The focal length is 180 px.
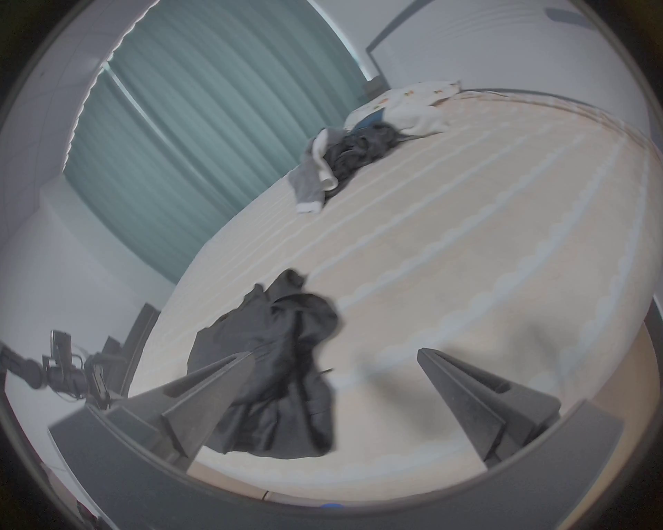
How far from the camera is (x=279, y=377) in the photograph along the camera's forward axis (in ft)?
0.511

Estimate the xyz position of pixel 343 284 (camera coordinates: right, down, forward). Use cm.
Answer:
(1.4, 2.2, 21.4)

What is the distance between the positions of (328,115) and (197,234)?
5.961 ft

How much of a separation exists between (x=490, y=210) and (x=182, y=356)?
2.167 feet

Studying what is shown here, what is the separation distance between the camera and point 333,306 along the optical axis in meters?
0.200

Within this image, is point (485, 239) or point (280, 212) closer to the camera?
point (485, 239)

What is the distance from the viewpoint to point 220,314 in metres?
0.353

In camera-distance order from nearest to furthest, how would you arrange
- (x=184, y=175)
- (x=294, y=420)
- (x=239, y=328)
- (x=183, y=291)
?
1. (x=294, y=420)
2. (x=239, y=328)
3. (x=183, y=291)
4. (x=184, y=175)

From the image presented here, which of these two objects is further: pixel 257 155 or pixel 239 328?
pixel 257 155

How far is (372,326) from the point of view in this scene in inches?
6.25

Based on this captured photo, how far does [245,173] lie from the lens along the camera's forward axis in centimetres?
143.5

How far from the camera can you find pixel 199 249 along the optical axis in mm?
1856

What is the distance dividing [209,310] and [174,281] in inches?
101.93

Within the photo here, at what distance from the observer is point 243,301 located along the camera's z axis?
0.957 ft

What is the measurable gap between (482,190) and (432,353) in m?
0.218

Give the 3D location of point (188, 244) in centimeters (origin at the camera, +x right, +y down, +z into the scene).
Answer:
(-171.3, -25.1, 178.9)

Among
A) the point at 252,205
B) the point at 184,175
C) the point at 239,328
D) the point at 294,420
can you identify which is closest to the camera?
the point at 294,420

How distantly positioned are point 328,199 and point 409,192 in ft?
0.663

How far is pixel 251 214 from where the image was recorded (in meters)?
0.884

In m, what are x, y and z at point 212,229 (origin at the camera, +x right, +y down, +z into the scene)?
(-1.303, -0.393, 1.733)

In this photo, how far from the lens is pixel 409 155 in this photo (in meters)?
0.338

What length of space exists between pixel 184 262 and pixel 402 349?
267.9cm

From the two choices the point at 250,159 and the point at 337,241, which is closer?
the point at 337,241
